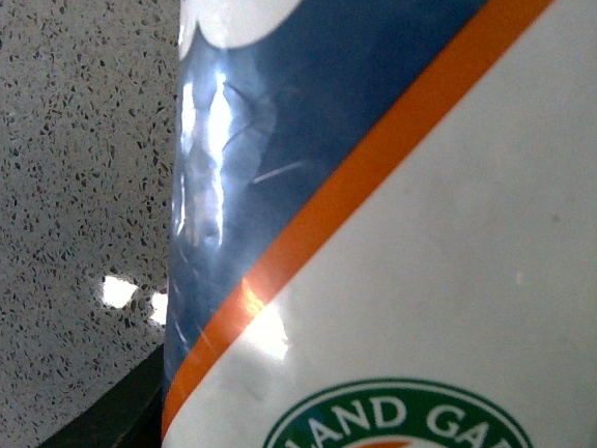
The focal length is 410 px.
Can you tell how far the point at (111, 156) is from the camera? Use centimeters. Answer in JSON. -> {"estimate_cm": 14.0}
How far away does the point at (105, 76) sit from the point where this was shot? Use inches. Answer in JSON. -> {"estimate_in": 5.4}
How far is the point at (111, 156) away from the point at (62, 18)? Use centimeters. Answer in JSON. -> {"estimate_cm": 4.9}
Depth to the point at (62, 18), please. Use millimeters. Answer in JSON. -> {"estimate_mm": 140}
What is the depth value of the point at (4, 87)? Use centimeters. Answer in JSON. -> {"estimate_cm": 15.4}
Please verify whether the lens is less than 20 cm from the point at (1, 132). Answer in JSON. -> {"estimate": true}
